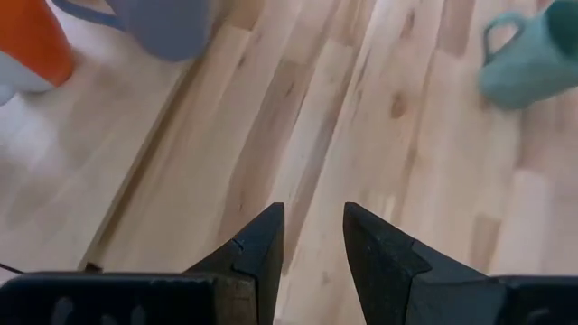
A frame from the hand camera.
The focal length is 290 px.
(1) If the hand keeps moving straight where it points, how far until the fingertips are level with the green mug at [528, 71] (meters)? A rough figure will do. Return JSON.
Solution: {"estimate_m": 0.22}
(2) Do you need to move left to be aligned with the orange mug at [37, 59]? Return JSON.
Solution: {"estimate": true}
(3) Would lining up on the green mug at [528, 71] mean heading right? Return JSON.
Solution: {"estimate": true}
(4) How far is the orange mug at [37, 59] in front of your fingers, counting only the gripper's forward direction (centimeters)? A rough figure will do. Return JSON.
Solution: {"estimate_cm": 14}
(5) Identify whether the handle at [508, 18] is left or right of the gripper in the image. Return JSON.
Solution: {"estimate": "right"}
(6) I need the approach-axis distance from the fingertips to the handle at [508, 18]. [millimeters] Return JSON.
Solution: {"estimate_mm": 241}
